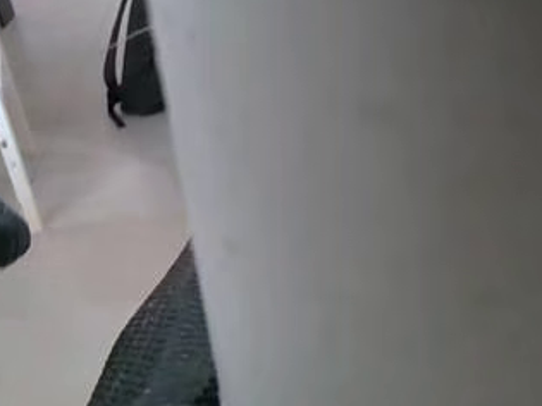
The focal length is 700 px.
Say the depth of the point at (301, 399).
about 6.3 cm
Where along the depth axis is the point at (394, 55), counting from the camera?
about 4.4 cm
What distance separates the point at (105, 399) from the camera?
about 7.0 cm
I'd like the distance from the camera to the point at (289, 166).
about 5.2 cm
